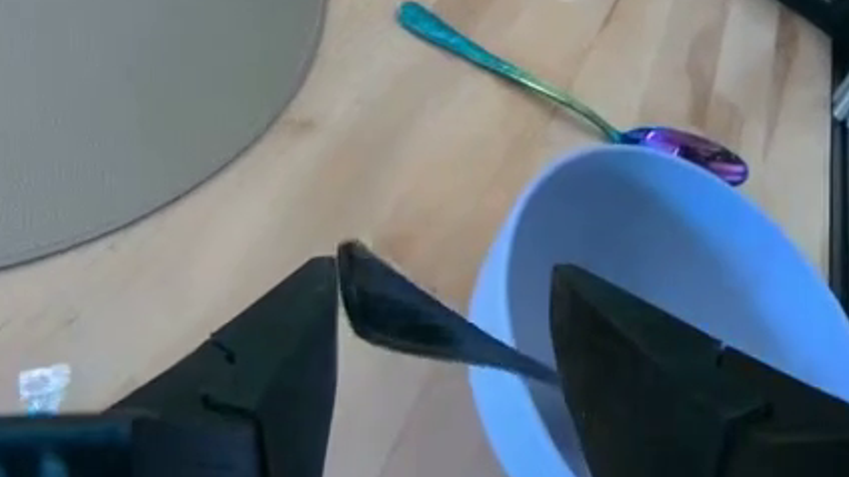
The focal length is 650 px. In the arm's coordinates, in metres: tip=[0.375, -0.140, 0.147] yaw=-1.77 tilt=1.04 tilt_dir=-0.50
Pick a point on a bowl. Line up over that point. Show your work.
Bowl: pixel (625, 213)
Where the gripper would land: (239, 455)
Error right in the image ≈ 0.131 m
Error up in the image ≈ 0.094 m
Image right, in the arm's axes = (cos(yaw), sin(yaw)) = (cos(-1.77), sin(-1.77)) = (-0.198, -0.980)
Image up, in the arm's axes = (-sin(yaw), cos(yaw)) = (0.980, -0.198)
Move = error right · image right + error up · image up = 0.131 · (-0.198, -0.980) + 0.094 · (0.980, -0.198) = (0.066, -0.147) m
New position = tip + move = (0.375, -0.140) + (0.066, -0.147) = (0.441, -0.287) m
Length of the move = √(0.066² + (-0.147)²) = 0.161 m
Lined up already (within 0.02 m)? 0.161 ≥ 0.02, so no
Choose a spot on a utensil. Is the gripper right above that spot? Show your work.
Utensil: pixel (425, 27)
Where the gripper would land: (239, 455)
Error right in the image ≈ 0.066 m
Error up in the image ≈ 0.218 m
Image right, in the arm's axes = (cos(yaw), sin(yaw)) = (cos(-1.77), sin(-1.77)) = (-0.198, -0.980)
Image up, in the arm's axes = (-sin(yaw), cos(yaw)) = (0.980, -0.198)
Move = error right · image right + error up · image up = 0.066 · (-0.198, -0.980) + 0.218 · (0.980, -0.198) = (0.201, -0.108) m
New position = tip + move = (0.375, -0.140) + (0.201, -0.108) = (0.576, -0.248) m
Length of the move = √(0.201² + (-0.108)²) = 0.228 m
Lined up (within 0.02 m)? 0.228 ≥ 0.02, so no
